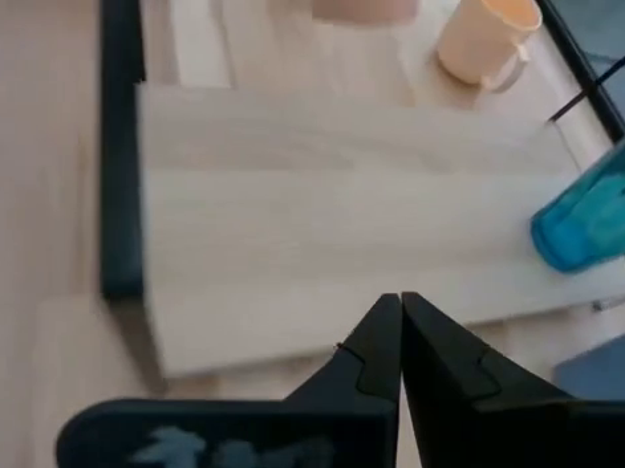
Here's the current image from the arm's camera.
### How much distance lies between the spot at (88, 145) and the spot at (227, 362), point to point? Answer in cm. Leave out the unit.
19.6

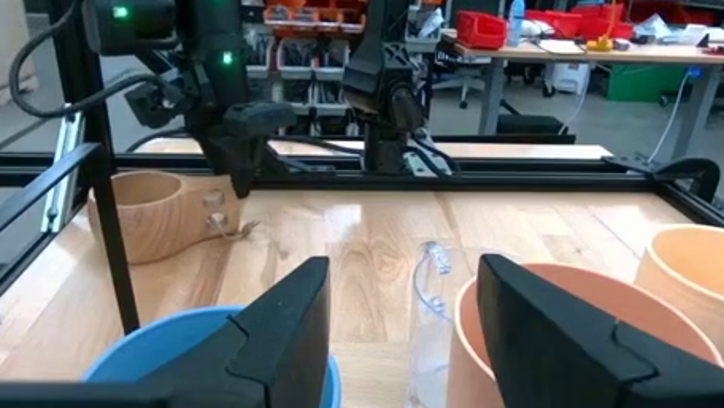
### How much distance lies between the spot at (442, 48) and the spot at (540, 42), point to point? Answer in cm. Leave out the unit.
42.9

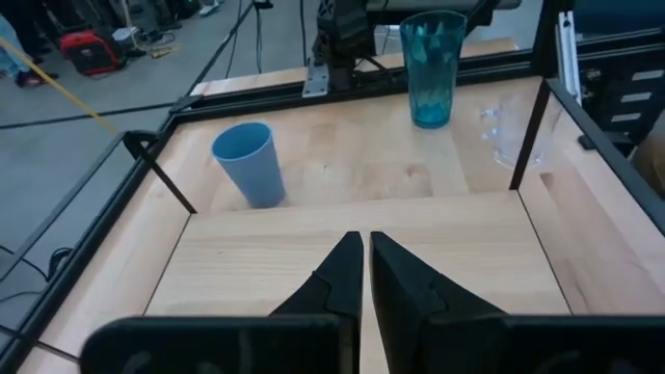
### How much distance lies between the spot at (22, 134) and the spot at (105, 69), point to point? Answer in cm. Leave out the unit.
108.7

